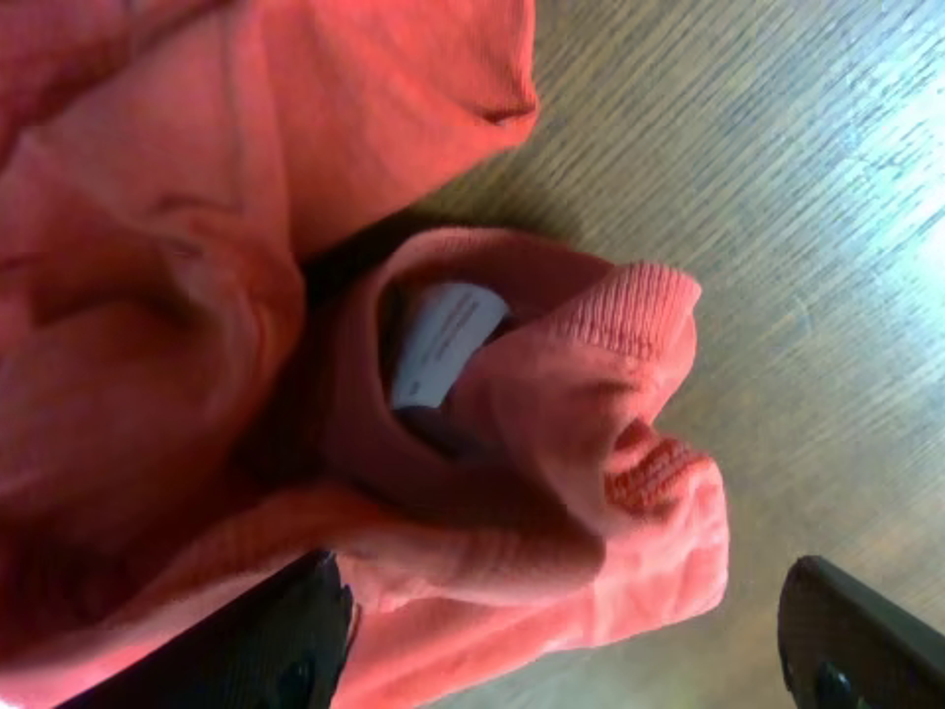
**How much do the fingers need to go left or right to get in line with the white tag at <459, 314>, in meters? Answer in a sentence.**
The lateral offset of the white tag at <459, 314> from the gripper fingertips is 0.021 meters to the left.

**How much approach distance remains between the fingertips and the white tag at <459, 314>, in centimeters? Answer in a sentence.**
Counting only the direction the gripper points, the white tag at <459, 314> is ahead of the jaw tips by 5.2 centimeters.

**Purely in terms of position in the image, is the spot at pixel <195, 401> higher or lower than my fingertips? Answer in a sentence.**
The spot at pixel <195, 401> is higher in the image.

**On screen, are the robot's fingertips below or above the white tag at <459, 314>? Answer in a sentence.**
The robot's fingertips appear below the white tag at <459, 314> in the frame.

